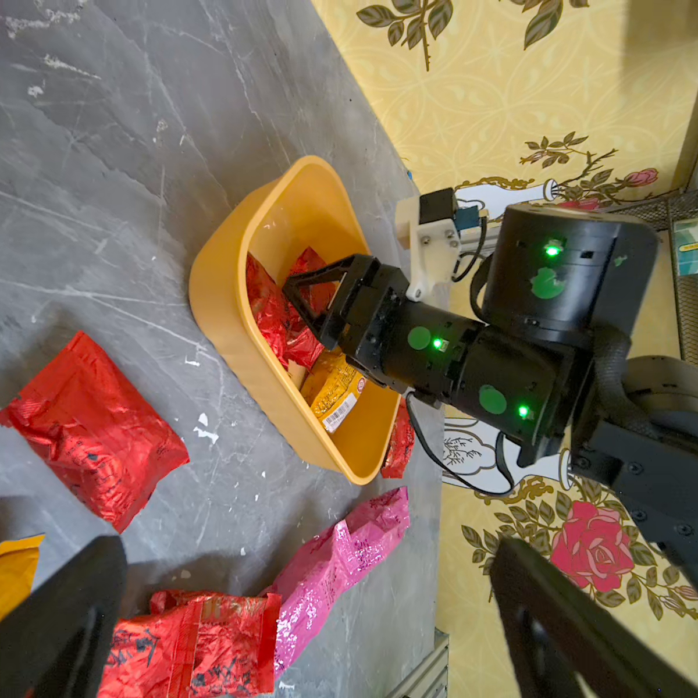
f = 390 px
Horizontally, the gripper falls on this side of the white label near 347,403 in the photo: left
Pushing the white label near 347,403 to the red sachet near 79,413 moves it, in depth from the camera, closer
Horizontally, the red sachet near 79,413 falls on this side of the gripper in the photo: left
